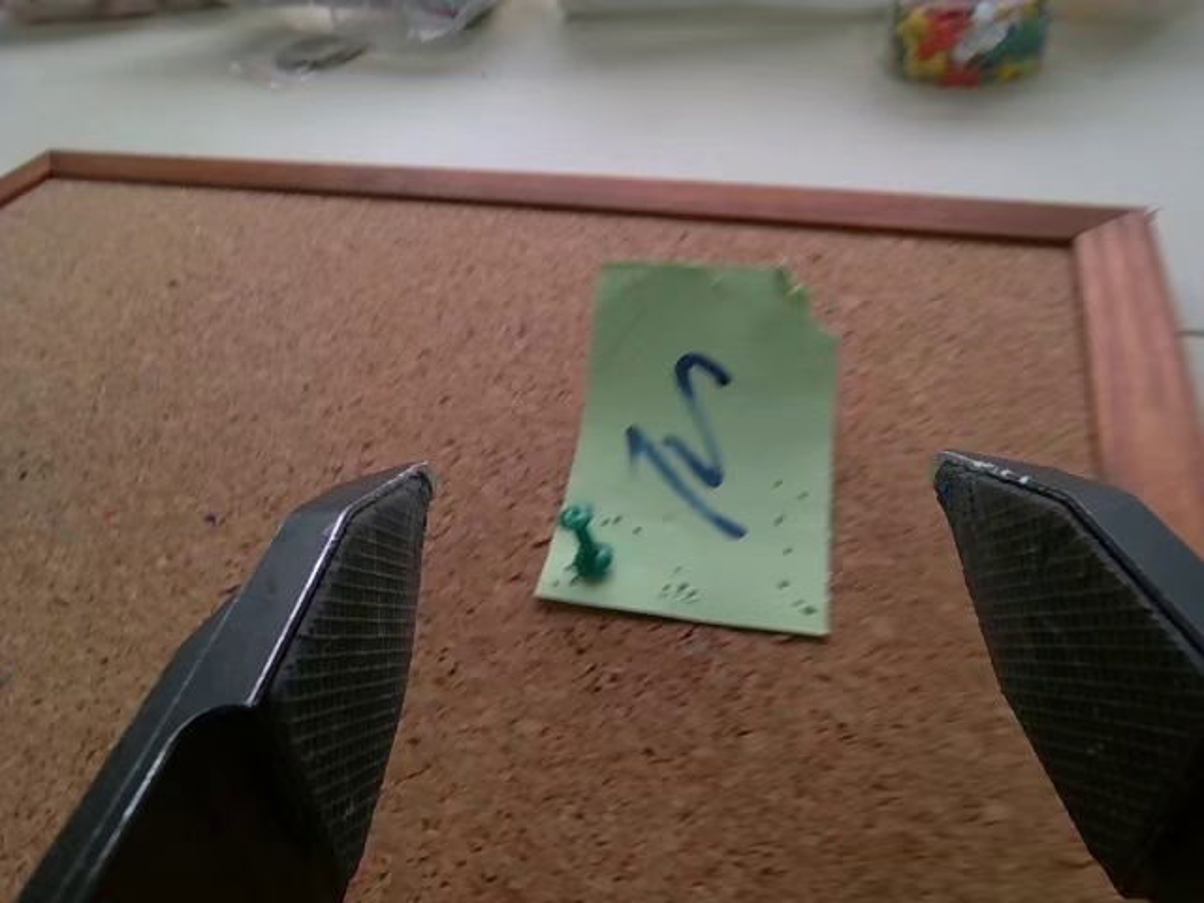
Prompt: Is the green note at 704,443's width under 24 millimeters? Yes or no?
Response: No

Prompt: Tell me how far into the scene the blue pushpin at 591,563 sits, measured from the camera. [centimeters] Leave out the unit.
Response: 13.4

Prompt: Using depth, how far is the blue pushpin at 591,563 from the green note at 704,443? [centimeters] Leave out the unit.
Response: 3.6

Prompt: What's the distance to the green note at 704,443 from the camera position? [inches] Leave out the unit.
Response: 5.9

